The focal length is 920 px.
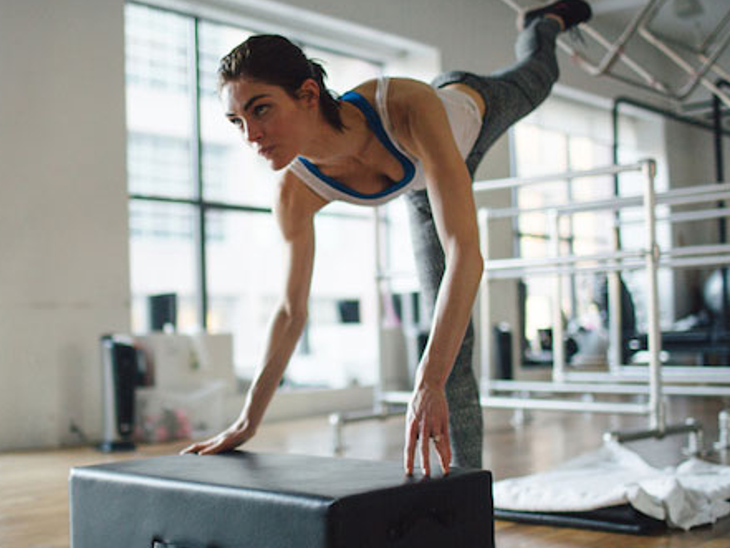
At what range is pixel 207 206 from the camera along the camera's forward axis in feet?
16.5

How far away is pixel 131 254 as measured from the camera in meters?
4.61

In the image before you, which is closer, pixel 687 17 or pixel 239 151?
pixel 239 151

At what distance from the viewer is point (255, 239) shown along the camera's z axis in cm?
535

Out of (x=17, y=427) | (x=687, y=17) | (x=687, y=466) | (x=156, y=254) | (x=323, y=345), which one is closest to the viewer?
(x=687, y=466)

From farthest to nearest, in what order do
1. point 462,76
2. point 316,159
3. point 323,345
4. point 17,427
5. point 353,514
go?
point 323,345
point 17,427
point 462,76
point 316,159
point 353,514

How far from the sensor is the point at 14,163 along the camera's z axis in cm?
392

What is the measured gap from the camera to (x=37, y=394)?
12.9 feet

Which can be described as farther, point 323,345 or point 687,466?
point 323,345

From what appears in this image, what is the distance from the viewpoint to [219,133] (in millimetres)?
5200

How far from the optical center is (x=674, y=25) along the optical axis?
8.31m

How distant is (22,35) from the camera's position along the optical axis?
3.99 meters

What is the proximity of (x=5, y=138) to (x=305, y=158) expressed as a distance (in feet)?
9.00

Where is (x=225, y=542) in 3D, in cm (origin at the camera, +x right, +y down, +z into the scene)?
(-19, 36, 122)

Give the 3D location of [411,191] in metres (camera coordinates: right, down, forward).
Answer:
(0.09, -0.16, 1.84)

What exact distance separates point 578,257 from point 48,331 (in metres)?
2.29

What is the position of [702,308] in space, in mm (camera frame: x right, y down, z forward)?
(2953, 307, 8257)

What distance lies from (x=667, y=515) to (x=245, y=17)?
399 cm

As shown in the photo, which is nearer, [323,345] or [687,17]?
[323,345]

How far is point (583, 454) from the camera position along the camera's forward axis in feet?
10.5

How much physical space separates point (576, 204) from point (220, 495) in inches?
108

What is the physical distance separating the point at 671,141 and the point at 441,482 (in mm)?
8352

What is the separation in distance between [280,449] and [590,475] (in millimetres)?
1393
